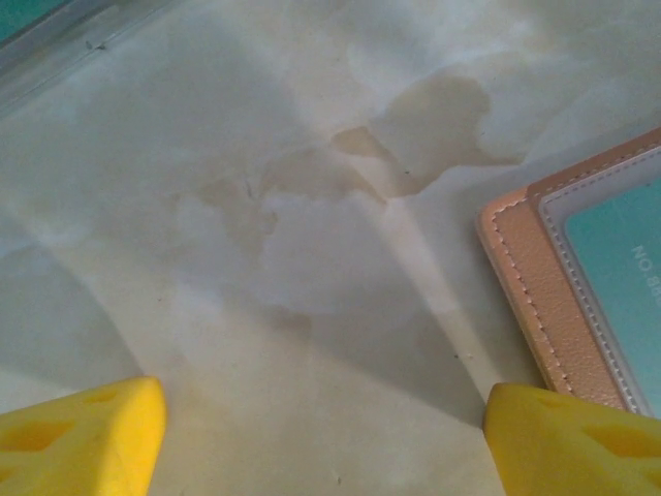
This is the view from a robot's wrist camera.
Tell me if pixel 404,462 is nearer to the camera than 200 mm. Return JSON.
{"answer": true}
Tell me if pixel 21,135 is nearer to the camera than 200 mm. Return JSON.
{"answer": true}
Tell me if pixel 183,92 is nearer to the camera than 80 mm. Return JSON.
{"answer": false}
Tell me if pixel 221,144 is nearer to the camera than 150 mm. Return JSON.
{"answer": true}
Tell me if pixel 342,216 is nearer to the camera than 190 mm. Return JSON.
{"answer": true}
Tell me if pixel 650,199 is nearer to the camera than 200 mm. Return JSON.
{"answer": true}
